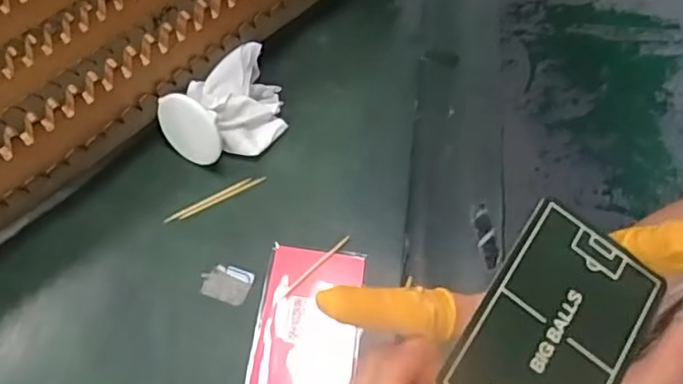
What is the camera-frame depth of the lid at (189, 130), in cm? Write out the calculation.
Opposite edges: (157, 104), (221, 154)
Actual span across the line of sight ~ 5.4 cm
Apparent span = sqrt((221 - 157)**2 + (154 - 104)**2) = 81 px
Focal length ~ 610 px
Depth = focal length * actual span / apparent span = 610 * 5.4 / 81 = 40.7 cm
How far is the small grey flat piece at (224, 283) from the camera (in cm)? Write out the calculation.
Opposite edges: (201, 276), (249, 293)
Actual span across the line of sight ~ 3.0 cm
Apparent span = sqrt((249 - 201)**2 + (293 - 276)**2) = 51 px
Depth = focal length * actual span / apparent span = 610 * 3.0 / 51 = 35.9 cm
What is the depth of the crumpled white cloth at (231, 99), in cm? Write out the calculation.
Opposite edges: (219, 62), (271, 144)
Actual span across the line of sight ~ 6.8 cm
Apparent span = sqrt((271 - 219)**2 + (144 - 62)**2) = 97 px
Depth = focal length * actual span / apparent span = 610 * 6.8 / 97 = 42.8 cm
